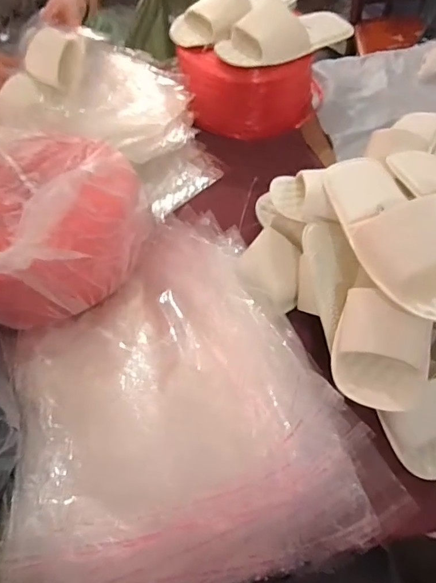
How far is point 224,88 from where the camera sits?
0.83m

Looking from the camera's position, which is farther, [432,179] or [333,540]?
[432,179]

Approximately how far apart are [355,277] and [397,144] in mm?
249

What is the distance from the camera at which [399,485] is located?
1.692ft

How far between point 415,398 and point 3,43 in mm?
989

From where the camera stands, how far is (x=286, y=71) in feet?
2.67

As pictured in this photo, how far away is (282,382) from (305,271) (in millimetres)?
176

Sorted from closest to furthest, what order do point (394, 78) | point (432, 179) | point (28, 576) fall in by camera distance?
point (28, 576), point (432, 179), point (394, 78)

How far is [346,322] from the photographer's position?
55.7 centimetres

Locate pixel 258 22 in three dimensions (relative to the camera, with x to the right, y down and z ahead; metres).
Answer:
(0.067, -0.437, 0.764)

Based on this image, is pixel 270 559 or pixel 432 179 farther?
pixel 432 179

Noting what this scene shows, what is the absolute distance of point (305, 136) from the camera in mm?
862

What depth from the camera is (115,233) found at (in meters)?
0.57

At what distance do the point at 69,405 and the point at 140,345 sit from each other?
0.11 meters

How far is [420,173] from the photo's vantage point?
2.069ft

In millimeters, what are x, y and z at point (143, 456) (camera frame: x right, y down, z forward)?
(-83, 184, 505)

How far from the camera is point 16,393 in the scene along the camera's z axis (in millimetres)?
570

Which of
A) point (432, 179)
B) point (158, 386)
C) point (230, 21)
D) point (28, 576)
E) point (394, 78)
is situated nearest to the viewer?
point (28, 576)

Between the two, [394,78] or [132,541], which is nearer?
[132,541]

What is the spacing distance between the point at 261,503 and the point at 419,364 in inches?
9.37

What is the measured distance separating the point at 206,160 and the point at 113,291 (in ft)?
1.04

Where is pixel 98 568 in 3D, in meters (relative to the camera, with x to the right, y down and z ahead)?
(-0.120, 0.276, 0.447)

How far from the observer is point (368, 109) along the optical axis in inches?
34.47
